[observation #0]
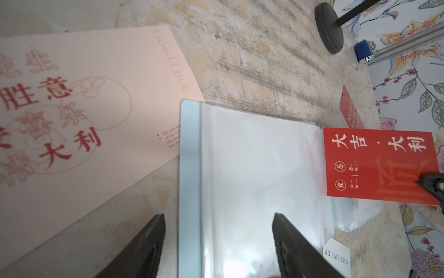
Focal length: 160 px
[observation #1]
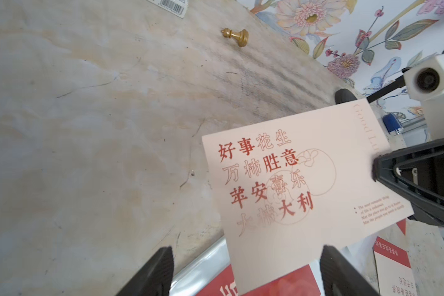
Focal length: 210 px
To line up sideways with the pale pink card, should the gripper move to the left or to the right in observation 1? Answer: right
